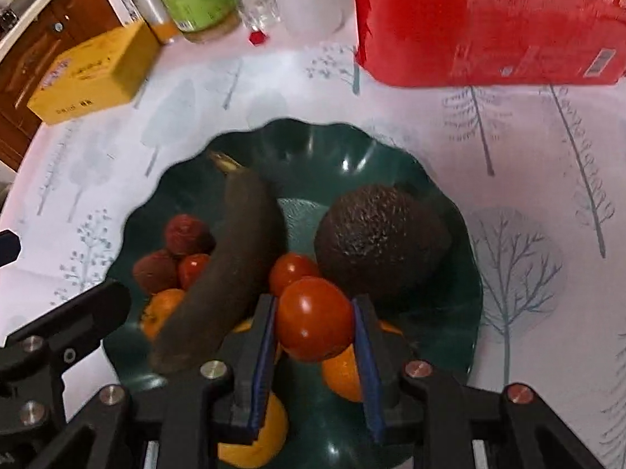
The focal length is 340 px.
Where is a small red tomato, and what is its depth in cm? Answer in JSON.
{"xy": [314, 316], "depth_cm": 10.6}
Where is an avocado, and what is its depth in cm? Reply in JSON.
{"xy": [379, 243], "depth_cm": 15.9}
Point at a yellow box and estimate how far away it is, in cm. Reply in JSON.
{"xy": [99, 74], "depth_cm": 29.3}
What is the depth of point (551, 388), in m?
0.154
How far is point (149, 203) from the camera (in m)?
0.233
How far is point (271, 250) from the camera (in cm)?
19.8
